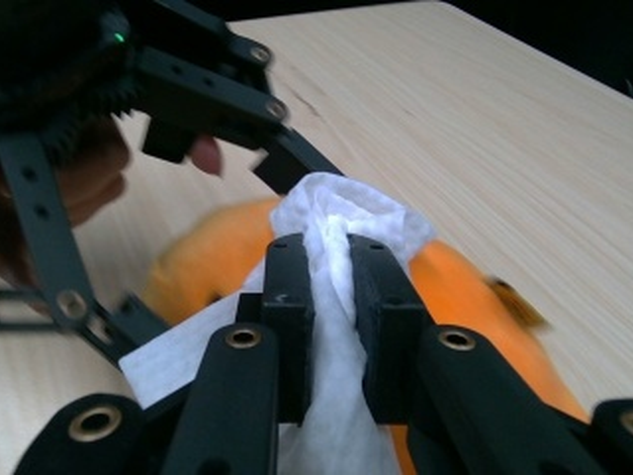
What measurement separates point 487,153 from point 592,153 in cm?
10.0

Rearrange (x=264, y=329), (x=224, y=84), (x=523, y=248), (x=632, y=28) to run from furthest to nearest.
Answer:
(x=632, y=28)
(x=523, y=248)
(x=224, y=84)
(x=264, y=329)

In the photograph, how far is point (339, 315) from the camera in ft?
0.277

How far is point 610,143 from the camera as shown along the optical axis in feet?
1.327

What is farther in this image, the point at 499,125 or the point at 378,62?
the point at 378,62

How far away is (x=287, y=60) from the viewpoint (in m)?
0.434

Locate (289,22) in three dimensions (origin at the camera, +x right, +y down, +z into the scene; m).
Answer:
(-0.032, -0.254, 0.505)

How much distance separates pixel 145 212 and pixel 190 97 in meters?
0.149

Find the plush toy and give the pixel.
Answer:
(455, 287)

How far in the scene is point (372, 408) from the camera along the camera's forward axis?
7.5cm

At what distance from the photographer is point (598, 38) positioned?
56.82 inches

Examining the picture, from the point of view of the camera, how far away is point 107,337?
0.098 metres

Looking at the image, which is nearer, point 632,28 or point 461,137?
point 461,137

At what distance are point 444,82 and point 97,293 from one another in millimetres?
383

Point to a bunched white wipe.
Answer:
[351,212]

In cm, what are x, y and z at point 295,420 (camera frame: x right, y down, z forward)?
(-0.4, 3.1, 7.3)

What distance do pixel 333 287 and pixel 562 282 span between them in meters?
0.239

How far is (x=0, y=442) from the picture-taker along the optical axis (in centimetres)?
16.4

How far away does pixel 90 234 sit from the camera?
24.4 centimetres
